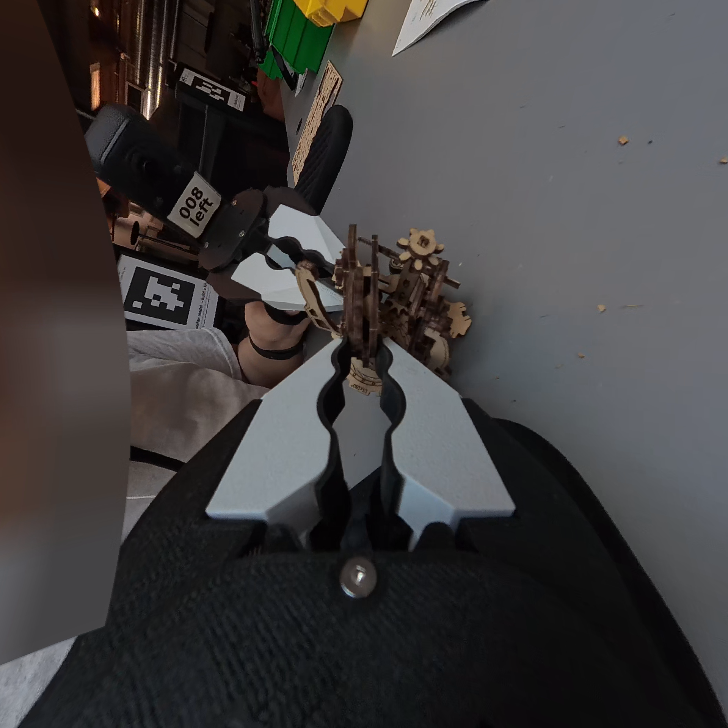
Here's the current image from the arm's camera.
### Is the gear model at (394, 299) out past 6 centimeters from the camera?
yes

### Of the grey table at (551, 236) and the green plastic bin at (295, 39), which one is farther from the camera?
the green plastic bin

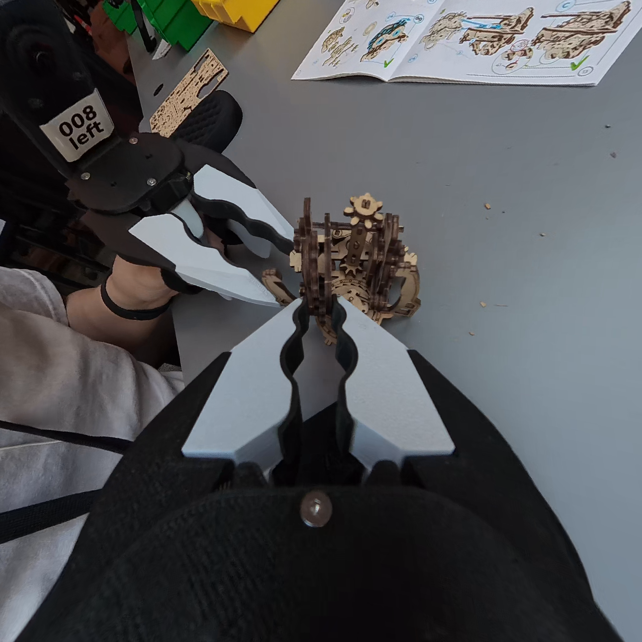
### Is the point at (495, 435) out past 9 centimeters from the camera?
no

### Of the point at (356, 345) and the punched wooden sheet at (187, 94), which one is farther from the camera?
the punched wooden sheet at (187, 94)

